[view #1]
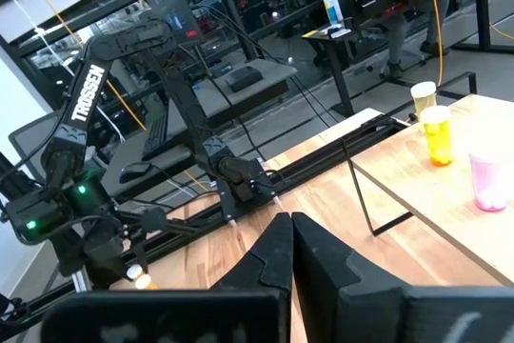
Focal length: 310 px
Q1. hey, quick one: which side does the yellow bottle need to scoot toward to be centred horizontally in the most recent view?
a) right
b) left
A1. b

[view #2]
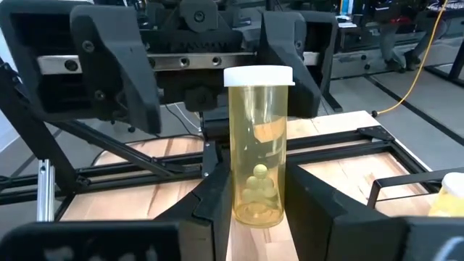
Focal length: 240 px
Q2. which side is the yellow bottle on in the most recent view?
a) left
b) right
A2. b

